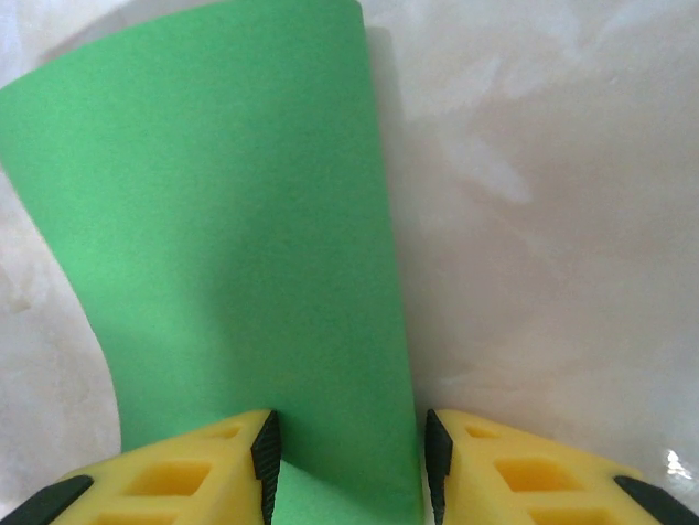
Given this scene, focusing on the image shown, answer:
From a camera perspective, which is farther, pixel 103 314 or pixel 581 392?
pixel 103 314

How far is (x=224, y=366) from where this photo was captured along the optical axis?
101 millimetres

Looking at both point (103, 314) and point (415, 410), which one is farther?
point (103, 314)

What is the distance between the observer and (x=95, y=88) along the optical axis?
92 millimetres

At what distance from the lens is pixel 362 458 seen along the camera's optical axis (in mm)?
95

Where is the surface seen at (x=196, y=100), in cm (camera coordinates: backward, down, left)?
(-8.6, -3.2, 3.0)

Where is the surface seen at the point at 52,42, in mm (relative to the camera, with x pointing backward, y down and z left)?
(-113, -57, 78)

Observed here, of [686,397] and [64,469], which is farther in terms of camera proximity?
[64,469]

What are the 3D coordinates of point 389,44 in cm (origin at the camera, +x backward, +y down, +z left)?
(-8.1, -4.1, -0.7)

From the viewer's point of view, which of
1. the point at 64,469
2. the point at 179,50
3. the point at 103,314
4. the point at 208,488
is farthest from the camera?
the point at 64,469

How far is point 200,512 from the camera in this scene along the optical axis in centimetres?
5.6

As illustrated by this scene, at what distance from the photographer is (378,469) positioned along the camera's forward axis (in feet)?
0.310

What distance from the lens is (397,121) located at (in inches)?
3.28

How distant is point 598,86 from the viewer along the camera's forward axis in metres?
0.070

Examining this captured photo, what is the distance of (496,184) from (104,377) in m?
0.125

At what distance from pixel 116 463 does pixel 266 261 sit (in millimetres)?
44

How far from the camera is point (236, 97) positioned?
0.273 ft

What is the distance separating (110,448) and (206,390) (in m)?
0.061

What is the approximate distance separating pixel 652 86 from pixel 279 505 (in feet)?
0.373

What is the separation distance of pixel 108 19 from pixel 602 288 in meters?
0.124

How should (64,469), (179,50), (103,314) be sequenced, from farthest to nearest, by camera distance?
(64,469) → (103,314) → (179,50)

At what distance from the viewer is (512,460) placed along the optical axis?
6.9 cm

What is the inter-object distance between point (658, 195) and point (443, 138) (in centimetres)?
3.7
